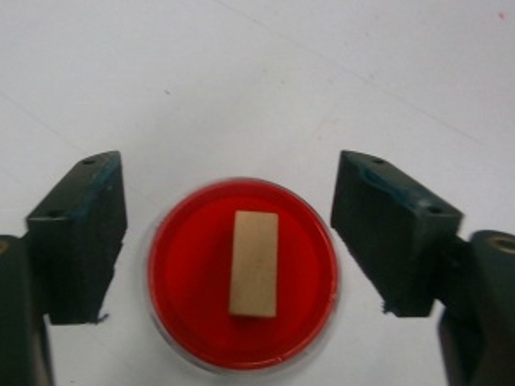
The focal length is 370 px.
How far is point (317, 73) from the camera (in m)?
0.195
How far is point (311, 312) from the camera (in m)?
0.140
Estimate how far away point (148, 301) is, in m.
0.142
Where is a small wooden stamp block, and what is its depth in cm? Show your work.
Pixel: (254, 262)
Edge pixels: (252, 316), (256, 212)
Size in the image = √((256 - 252)² + (316 - 212)²) = 104 px
Real size ≈ 3.5 cm
Depth = focal length · real size / size in the image = 370 · 3.5 / 104 = 12.5 cm
